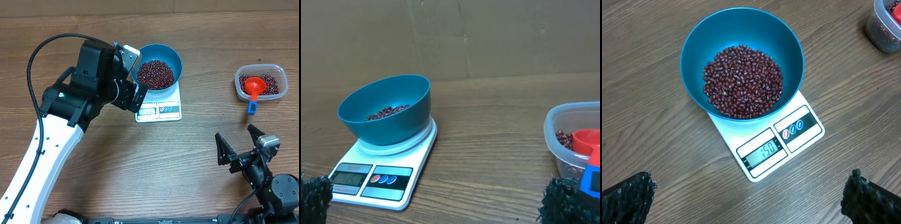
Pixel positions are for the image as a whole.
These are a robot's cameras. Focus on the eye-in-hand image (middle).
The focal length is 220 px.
the bowl at 384,119 distance to camera - 0.32 m
point 402,179 camera range - 0.32 m
distance camera to point 456,88 - 0.60 m
